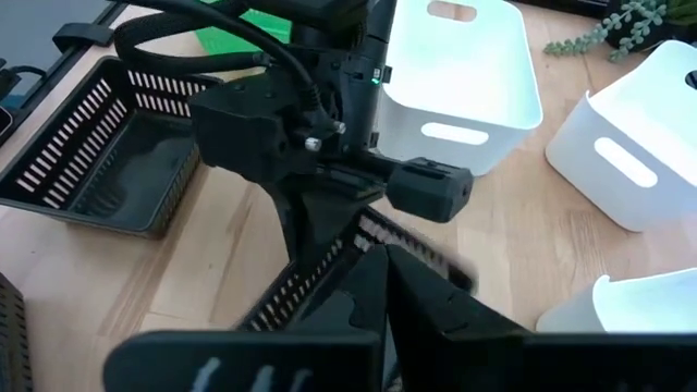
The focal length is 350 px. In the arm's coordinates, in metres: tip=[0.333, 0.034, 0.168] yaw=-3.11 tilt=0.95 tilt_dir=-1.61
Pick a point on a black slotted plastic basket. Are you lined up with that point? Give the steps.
Black slotted plastic basket: at (100, 172)
Where the gripper would land if lowered straight down: (341, 355)
Offset right in the picture ≈ -0.212 m
Offset up in the picture ≈ 0.139 m
Picture right, in the arm's axes = (cos(yaw), sin(yaw)) = (cos(-3.11), sin(-3.11)) = (-1.000, -0.032)
Picture up, in the arm's axes = (-sin(yaw), cos(yaw)) = (0.032, -1.000)
Move = offset right × picture right + offset up × picture up = -0.212 × (-1.000, -0.032) + 0.139 × (0.032, -1.000) = (0.216, -0.132) m
Goal = tip + move = (0.333, 0.034) + (0.216, -0.132) = (0.549, -0.098) m
Length of the move = √(0.216² + (-0.132)²) = 0.253 m
Lined up (within 0.02 m)? 0.253 ≥ 0.02, so no
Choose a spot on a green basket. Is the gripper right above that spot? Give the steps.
Green basket: at (219, 41)
Where the gripper would land if lowered straight down: (341, 355)
Offset right in the picture ≈ -0.139 m
Offset up in the picture ≈ 0.298 m
Picture right, in the arm's axes = (cos(yaw), sin(yaw)) = (cos(-3.11), sin(-3.11)) = (-1.000, -0.032)
Picture up, in the arm's axes = (-sin(yaw), cos(yaw)) = (0.032, -1.000)
Move = offset right × picture right + offset up × picture up = -0.139 × (-1.000, -0.032) + 0.298 × (0.032, -1.000) = (0.149, -0.294) m
Goal = tip + move = (0.333, 0.034) + (0.149, -0.294) = (0.482, -0.260) m
Length of the move = √(0.149² + (-0.294)²) = 0.330 m
Lined up (within 0.02 m)? 0.330 ≥ 0.02, so no
